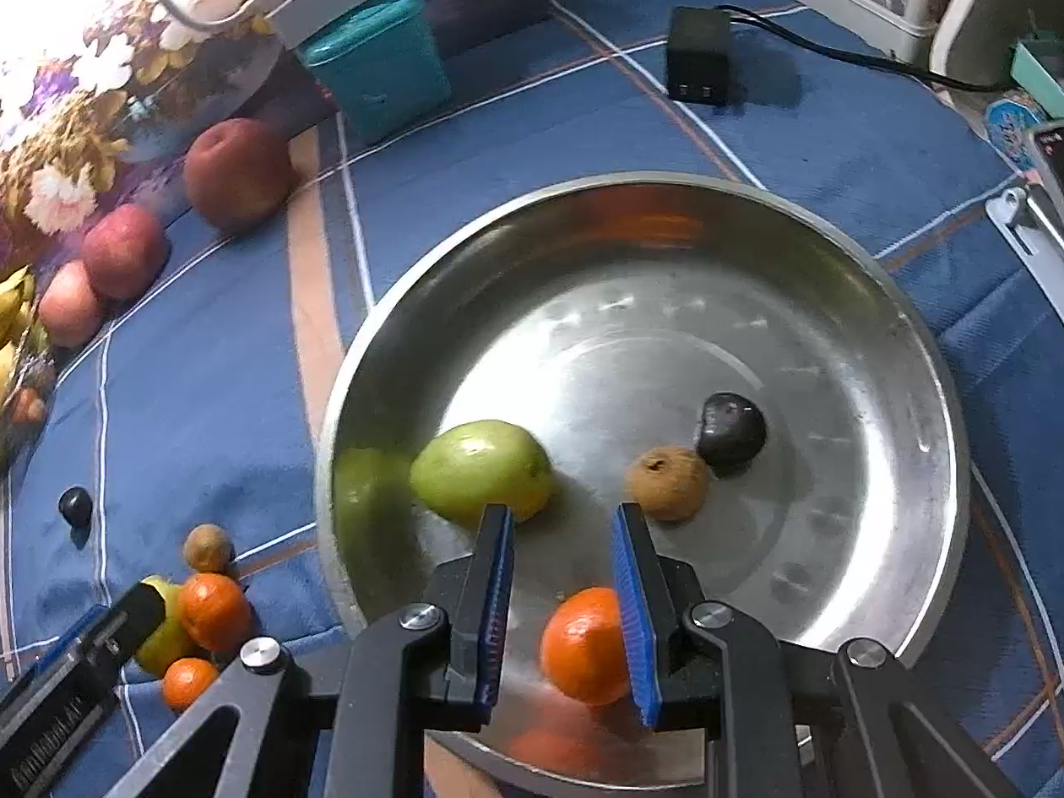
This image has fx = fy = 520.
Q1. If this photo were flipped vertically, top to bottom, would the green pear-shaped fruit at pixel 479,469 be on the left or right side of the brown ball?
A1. Left.

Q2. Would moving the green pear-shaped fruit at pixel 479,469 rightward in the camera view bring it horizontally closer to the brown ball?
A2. Yes.

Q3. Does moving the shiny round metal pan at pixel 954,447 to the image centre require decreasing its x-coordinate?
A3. Yes.

